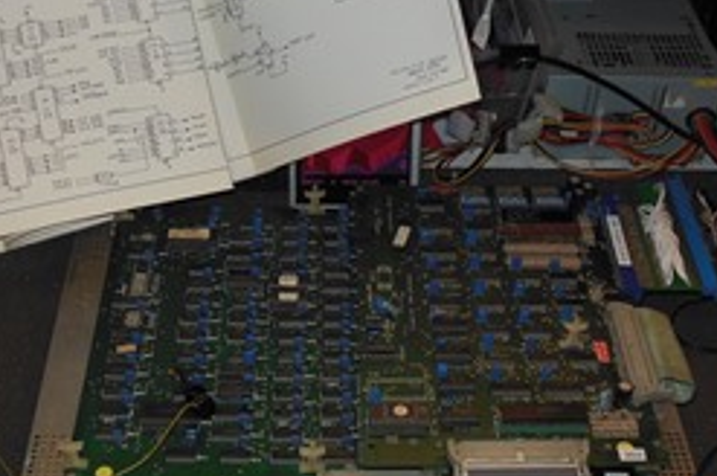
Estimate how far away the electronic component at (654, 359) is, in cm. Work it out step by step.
Opposite edges: (605, 303), (692, 399)
Actual size: about 8.3 cm
Size in pixels = sqrt((692 - 605)^2 + (399 - 303)^2) = 130 px
Focal length: about 940 px
Depth = focal length * actual size / size in pixels = 940 * 8.3 / 130 = 60.0 cm
